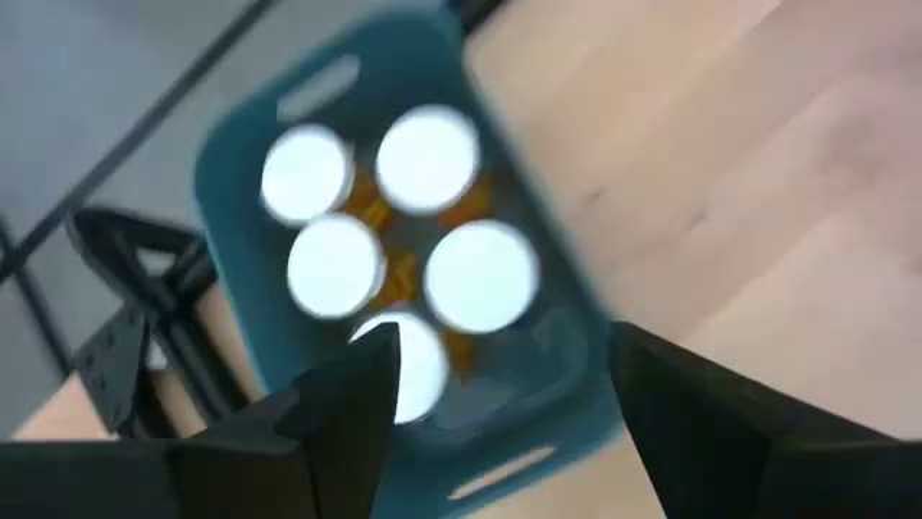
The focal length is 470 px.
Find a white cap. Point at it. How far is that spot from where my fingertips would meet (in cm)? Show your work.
Where the fingertips would meet: pixel (508, 345), depth ≈ 11.0 cm
White cap: pixel (481, 274), depth ≈ 18.4 cm
Forward = object depth - fingertip depth = 18.4 - 11.0 = 7.4 cm
Right of the fingertips ≈ -0.3 cm
Down from the fingertips ≈ -1.5 cm
Straight-line distance = √(forward² + right² + down²) = √(7.4² + (-0.3)² + (-1.5)²) = 7.6 cm
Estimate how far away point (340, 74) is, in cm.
23.5
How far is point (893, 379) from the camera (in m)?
0.20
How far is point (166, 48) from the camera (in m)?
1.48
